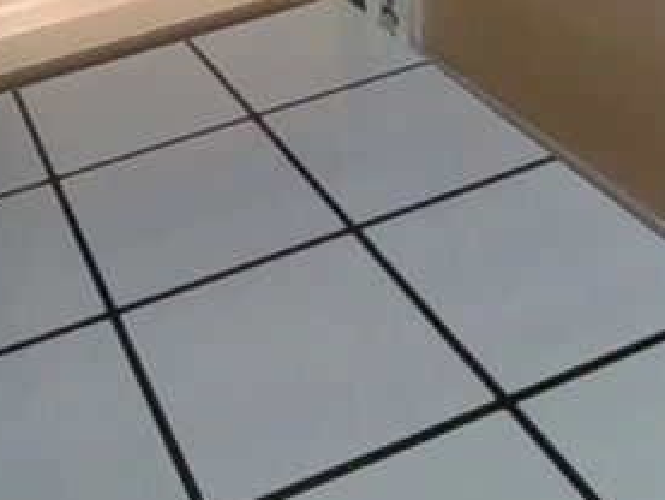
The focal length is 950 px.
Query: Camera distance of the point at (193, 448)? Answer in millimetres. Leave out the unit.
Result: 300
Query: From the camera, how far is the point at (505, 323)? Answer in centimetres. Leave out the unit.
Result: 33.7
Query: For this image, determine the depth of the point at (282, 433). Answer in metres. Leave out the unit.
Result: 0.303
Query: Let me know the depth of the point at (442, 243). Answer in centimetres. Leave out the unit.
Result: 37.2
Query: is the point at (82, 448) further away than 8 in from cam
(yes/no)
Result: yes
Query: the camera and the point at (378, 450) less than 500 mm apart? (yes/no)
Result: yes
